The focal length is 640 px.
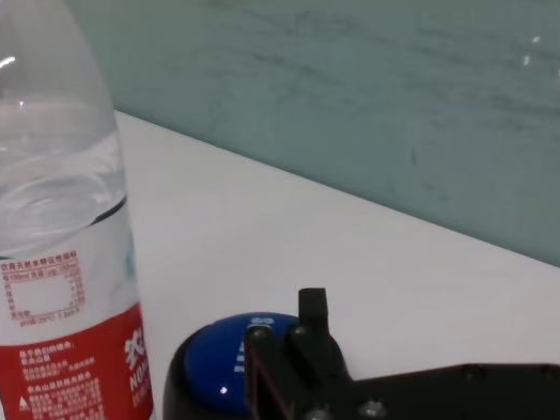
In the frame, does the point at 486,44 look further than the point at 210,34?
No

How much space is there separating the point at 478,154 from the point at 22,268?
0.334 m

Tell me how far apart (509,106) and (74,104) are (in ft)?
1.005

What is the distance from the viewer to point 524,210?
0.434 m

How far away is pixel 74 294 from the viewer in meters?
0.208

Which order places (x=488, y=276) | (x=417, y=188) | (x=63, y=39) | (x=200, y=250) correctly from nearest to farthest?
(x=63, y=39) < (x=488, y=276) < (x=200, y=250) < (x=417, y=188)

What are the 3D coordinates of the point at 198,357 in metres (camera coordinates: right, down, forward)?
(-0.036, 0.066, 0.289)

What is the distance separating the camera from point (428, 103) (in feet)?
1.529

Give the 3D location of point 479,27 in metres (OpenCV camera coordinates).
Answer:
(0.129, -0.118, 0.418)

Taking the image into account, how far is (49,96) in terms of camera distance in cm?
19.6

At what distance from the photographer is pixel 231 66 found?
2.050ft

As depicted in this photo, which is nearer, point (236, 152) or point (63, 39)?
point (63, 39)

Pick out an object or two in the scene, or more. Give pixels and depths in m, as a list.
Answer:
- button (222, 380): 0.273 m

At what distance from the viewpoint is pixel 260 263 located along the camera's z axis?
0.443 meters

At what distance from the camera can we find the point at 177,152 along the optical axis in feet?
2.183

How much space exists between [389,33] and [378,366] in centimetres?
25.2

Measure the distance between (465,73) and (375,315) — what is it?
7.02 inches

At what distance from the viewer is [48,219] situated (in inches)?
7.80
